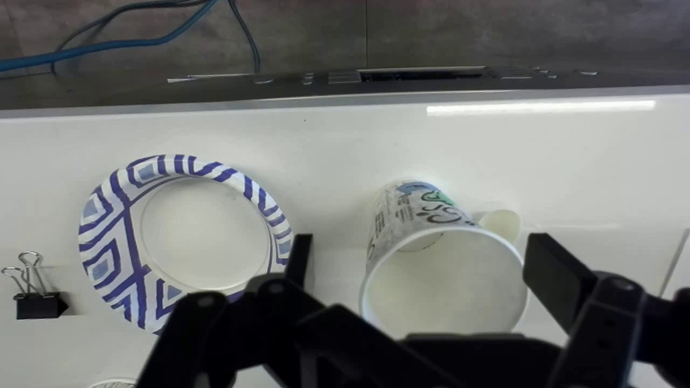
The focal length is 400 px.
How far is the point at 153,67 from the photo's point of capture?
3.635 feet

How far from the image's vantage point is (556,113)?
282 millimetres

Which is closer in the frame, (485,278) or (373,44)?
(485,278)

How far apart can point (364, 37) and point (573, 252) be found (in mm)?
914

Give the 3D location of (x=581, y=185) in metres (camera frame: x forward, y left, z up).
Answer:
(0.303, -0.179, 0.009)

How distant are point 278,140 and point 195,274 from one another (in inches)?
5.18

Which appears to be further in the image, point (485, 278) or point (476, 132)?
point (476, 132)

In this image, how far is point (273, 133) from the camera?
0.283 m

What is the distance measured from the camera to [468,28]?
1.083 metres

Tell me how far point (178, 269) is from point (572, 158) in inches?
12.46

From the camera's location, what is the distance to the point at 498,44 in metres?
1.099

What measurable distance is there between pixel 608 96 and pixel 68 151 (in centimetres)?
38.7

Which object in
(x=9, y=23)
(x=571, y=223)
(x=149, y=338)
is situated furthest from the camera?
(x=9, y=23)

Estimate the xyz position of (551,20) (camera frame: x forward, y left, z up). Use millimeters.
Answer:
(1080, -556, 481)

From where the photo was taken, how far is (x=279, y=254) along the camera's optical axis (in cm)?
28.3

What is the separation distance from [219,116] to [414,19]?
0.942 meters

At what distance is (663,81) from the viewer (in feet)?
1.027

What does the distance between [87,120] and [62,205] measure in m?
0.072

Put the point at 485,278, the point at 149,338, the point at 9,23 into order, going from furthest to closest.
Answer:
the point at 9,23, the point at 149,338, the point at 485,278

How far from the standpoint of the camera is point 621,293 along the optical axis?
4.31 inches

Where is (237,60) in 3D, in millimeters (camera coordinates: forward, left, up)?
(1106, 307, 381)

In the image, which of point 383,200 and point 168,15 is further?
point 168,15

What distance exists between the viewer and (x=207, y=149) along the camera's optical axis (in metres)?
0.286
